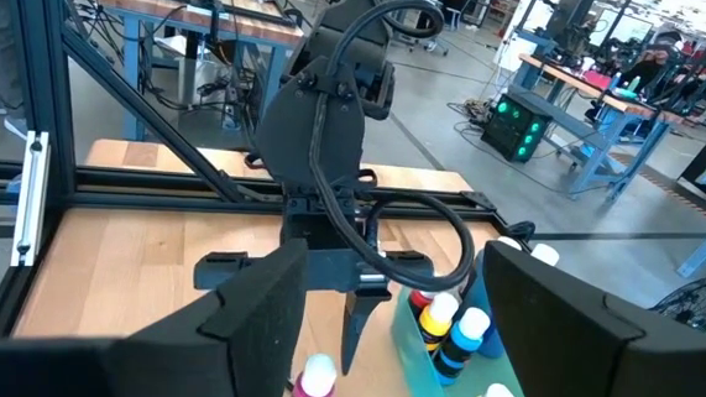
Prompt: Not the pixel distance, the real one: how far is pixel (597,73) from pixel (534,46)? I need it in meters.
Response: 0.857

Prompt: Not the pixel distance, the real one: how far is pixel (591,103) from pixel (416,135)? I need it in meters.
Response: 1.616

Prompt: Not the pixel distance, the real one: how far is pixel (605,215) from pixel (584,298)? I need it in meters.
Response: 3.637

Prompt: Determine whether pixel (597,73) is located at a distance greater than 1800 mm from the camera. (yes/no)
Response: yes

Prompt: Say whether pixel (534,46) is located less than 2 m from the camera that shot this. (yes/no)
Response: no

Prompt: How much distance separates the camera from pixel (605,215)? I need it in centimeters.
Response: 313.0

